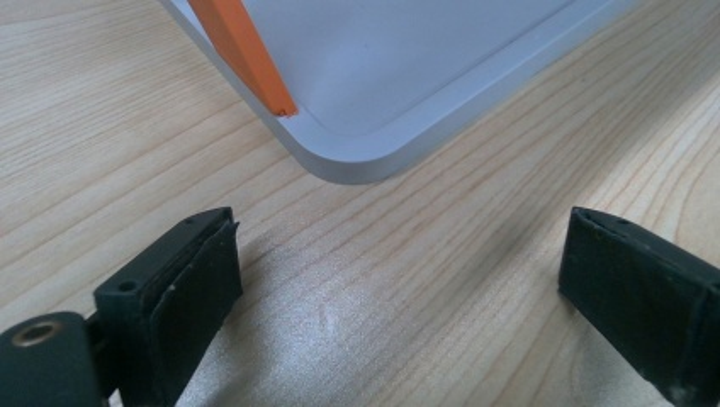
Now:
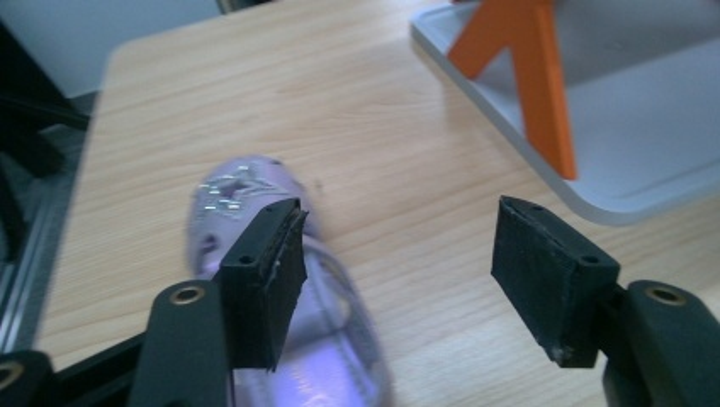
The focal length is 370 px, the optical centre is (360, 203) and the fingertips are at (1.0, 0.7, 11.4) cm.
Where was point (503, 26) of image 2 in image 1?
out of view
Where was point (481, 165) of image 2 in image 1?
[158, 113]
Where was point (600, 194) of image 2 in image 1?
[336, 131]
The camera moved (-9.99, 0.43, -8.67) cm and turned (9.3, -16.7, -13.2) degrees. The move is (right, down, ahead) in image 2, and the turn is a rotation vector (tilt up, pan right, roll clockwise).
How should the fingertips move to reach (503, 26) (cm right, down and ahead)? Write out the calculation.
Match in image 1: out of view, so can't triangulate
Depth by eye: about 20.8 cm
Right of the camera: about 8.1 cm
Down from the camera: about -10.1 cm
Offset = (right, down, depth) - fingertips = (8.1, -10.1, 20.8) - (1.0, 0.7, 11.4) = (7.1, -10.8, 9.4) cm
If I closed now, would that point be between the fingertips? no
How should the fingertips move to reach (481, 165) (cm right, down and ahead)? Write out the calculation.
Match in image 1: (158, 113)
Lens distortion: small
Corrected for the turn = (158, 113) rotated by (-9.3, 16.7, 13.2) degrees = (300, 154)
Parallax in x = 300 - 481 = -181 px
Pixels from centre = 300 - 360 = -60 px
Depth = (focal length * move right - pixels from centre * move ahead) / parallax = (370 * (-9.99) - (-60) * (-8.67)) / (-181) = (-3696.3 - 520.2) / (-181) = -4216.5 / (-181) = 23.3 cm
Right of the camera = (x - centre x) * depth / focal length = (481 - 360) * 23.3 / 370 = 7.6 cm
Down from the camera = (y - centre y) * depth / focal length = (165 - 203) * 23.3 / 370 = -2.4 cm
Offset = (right, down, depth) - fingertips = (7.6, -2.4, 23.3) - (1.0, 0.7, 11.4) = (6.6, -3.1, 11.9) cm
If I closed now, would that point be between the fingertips? no
